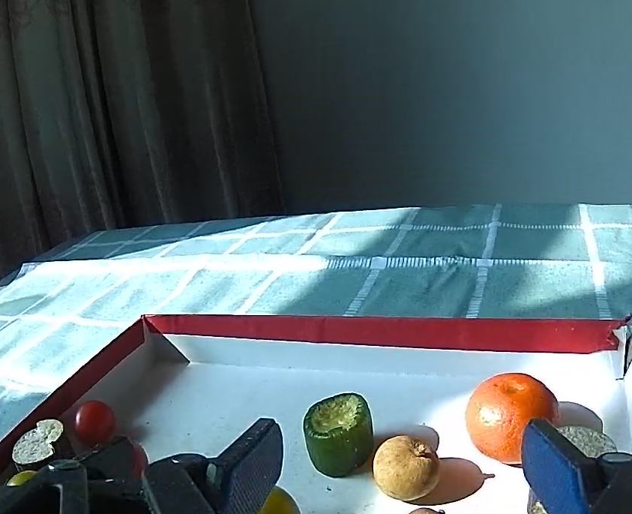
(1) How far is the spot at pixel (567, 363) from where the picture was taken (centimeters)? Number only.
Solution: 27.7
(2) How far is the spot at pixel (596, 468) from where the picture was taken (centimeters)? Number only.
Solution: 8.8
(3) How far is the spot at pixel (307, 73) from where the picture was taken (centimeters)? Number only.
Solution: 128.4
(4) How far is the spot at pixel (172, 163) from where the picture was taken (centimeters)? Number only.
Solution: 116.7
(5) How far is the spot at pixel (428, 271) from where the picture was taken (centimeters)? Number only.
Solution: 45.0
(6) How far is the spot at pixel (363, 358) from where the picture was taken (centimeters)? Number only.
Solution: 32.3
